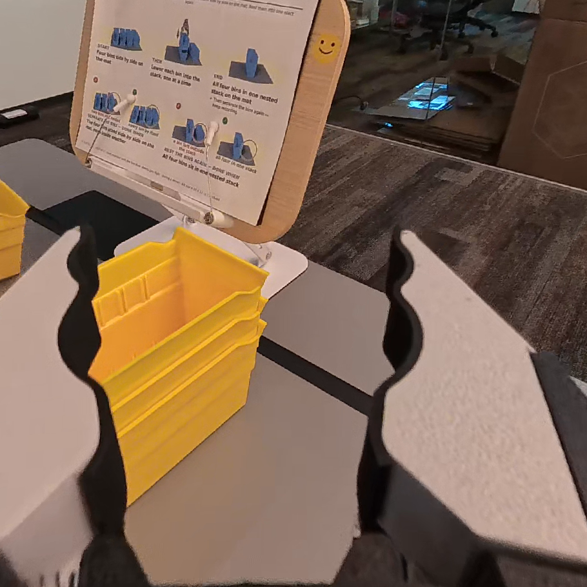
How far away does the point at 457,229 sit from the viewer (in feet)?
7.316

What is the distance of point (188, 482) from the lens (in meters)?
0.428

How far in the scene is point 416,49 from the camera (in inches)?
193.32

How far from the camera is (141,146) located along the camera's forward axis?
0.543 m

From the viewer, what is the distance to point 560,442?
3.07 inches

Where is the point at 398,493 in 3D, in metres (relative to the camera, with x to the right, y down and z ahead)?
(0.014, 0.027, 0.073)

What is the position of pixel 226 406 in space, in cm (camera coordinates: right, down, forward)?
(-6.1, 9.7, 45.7)

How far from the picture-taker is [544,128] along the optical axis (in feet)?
8.295

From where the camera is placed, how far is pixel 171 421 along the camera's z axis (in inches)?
15.28

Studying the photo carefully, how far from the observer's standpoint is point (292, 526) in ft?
1.345

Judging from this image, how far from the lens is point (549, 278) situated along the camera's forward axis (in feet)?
6.496

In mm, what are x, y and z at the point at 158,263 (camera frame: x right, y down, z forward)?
(-120, -27, 442)
